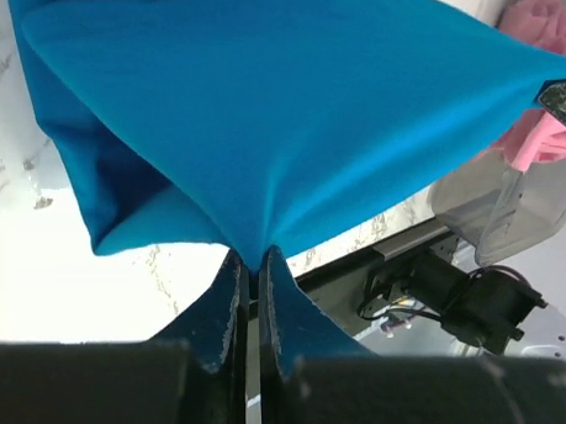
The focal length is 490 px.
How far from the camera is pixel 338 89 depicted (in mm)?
197

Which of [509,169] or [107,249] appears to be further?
[509,169]

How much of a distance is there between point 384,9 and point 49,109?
0.180 metres

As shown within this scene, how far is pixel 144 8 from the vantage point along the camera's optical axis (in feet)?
0.745

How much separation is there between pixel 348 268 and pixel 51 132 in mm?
373

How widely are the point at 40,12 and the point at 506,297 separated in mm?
531

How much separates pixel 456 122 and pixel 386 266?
1.261 ft

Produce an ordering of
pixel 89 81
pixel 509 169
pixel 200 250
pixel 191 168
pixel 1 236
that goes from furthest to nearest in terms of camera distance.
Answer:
pixel 509 169, pixel 200 250, pixel 1 236, pixel 89 81, pixel 191 168

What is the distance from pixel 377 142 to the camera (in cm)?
18.2

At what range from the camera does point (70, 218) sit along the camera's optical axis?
280mm

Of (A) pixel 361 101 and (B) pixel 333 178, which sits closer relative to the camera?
(B) pixel 333 178

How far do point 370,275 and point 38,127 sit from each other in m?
0.414

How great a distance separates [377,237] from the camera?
1.820ft

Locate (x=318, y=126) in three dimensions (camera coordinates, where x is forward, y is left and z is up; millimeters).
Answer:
(179, -13, 32)

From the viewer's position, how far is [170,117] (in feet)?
0.575

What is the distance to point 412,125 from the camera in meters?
0.192

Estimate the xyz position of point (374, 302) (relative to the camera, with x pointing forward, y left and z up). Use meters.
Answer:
(0.599, -0.110, -0.110)

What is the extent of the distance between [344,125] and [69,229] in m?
0.187

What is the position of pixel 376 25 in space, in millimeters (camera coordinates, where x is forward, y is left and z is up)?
(240, -47, 94)

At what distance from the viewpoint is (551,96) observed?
0.247 m

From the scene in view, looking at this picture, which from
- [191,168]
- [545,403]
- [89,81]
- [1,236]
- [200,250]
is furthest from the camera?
[200,250]

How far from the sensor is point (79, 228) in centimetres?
28.8

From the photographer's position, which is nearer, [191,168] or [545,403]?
[545,403]
